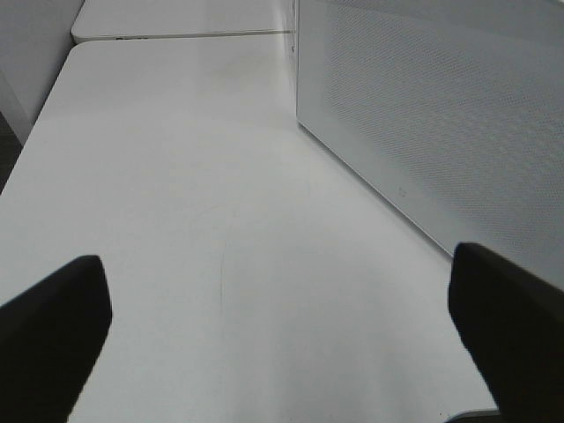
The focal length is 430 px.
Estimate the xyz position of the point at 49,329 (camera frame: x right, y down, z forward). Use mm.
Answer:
(-49, 29, 93)

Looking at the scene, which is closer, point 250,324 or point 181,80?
point 250,324

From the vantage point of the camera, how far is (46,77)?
0.637 metres

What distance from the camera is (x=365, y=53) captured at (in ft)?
1.265

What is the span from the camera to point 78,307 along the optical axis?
10.5 cm

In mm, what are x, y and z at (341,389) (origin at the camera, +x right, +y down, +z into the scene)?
(48, 156, 347)

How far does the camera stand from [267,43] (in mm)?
692

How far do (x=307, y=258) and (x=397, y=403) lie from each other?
14.6 cm

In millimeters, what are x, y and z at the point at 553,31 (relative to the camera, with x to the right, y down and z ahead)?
(152, -89, 243)

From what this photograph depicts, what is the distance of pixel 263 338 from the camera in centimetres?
37.5

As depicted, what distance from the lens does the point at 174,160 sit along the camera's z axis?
0.524m

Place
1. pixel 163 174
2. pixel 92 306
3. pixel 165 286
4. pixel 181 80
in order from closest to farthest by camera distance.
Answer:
1. pixel 92 306
2. pixel 165 286
3. pixel 163 174
4. pixel 181 80

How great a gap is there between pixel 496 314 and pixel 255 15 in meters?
0.737

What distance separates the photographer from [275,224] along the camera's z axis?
456 mm

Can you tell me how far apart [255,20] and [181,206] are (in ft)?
1.347

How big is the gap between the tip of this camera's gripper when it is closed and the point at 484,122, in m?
0.251

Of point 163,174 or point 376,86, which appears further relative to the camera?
point 163,174

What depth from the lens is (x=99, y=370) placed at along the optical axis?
0.362 m

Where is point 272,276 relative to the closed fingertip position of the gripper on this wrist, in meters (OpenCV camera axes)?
(-0.007, 0.049, 0.294)

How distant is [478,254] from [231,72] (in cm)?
57.9

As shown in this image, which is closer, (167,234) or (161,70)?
(167,234)

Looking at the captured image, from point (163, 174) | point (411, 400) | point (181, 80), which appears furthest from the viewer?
point (181, 80)

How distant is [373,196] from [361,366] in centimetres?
18.6

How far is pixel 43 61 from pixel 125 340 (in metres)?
0.456

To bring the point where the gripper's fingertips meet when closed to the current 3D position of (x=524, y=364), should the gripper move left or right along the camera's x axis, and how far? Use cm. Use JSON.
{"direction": "right", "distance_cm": 5.1}

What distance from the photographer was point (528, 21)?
25.3cm

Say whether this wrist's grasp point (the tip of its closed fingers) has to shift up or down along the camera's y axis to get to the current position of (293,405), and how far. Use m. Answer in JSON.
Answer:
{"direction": "down", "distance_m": 0.134}
